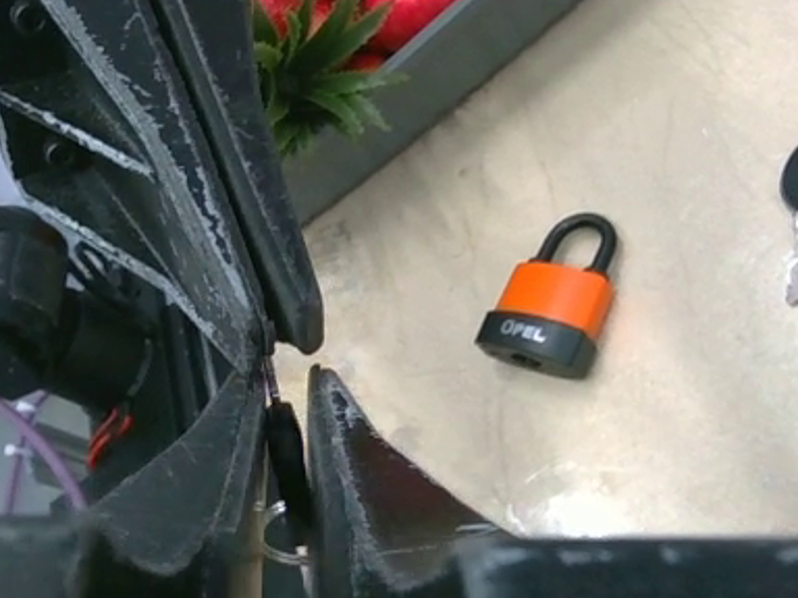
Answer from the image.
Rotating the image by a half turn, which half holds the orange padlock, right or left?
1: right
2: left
2
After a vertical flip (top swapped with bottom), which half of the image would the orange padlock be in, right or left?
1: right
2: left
1
